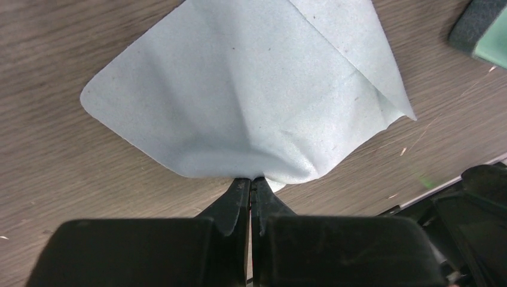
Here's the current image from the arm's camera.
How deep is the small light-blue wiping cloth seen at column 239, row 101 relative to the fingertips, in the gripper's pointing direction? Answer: ~0.3 inches.
